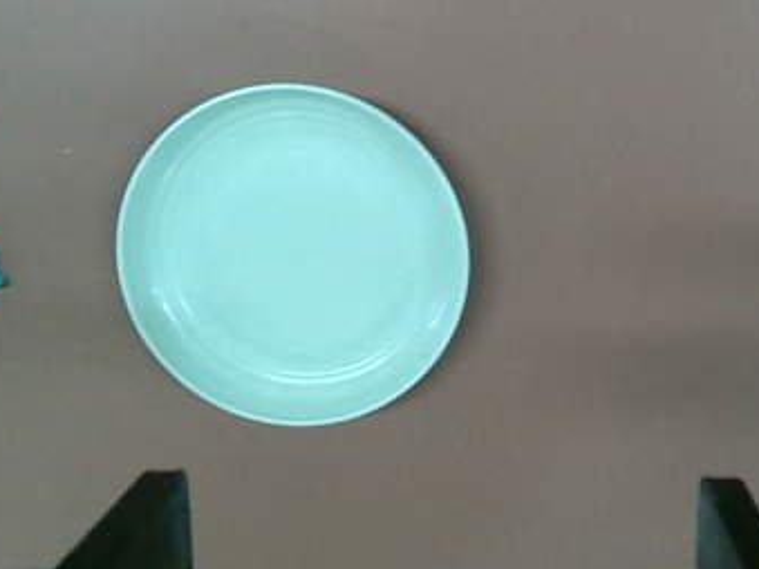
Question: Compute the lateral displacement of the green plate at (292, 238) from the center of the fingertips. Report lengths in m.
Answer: left: 0.113

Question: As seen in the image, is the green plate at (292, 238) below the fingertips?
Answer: no

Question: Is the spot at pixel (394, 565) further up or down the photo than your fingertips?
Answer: down

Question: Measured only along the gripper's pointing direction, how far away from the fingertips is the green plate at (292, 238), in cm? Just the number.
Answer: 34.5

